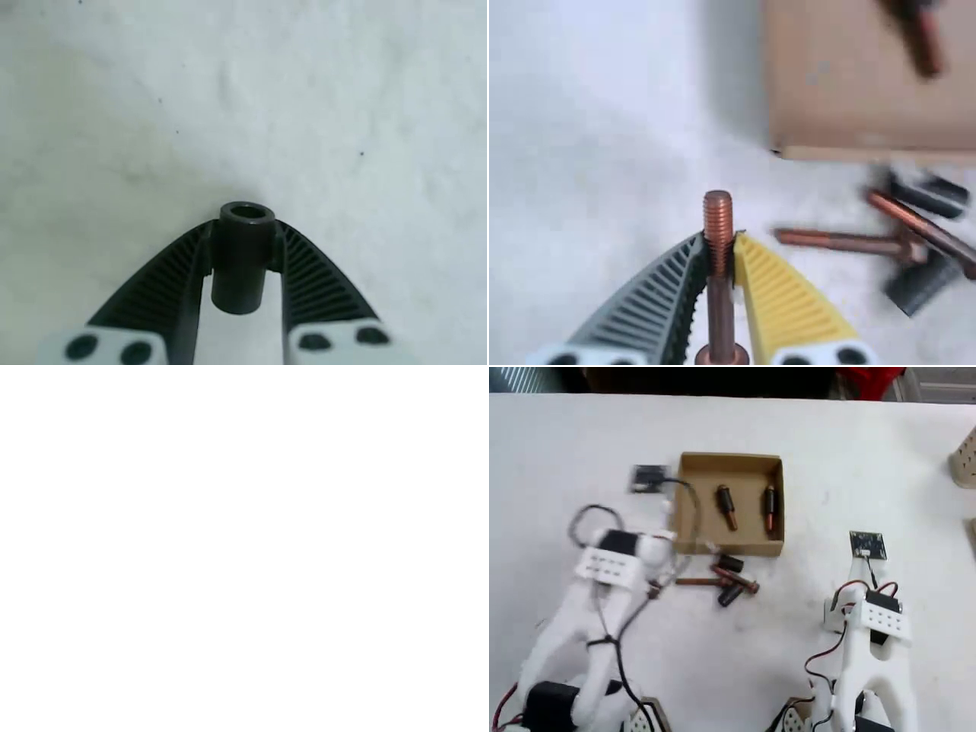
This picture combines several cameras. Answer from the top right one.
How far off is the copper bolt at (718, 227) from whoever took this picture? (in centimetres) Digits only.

11.7

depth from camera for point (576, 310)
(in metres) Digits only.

0.182

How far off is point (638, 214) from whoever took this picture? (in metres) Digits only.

0.180

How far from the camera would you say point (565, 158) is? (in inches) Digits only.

7.0

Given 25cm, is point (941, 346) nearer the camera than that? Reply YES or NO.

YES

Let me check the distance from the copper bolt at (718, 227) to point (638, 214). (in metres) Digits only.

0.077

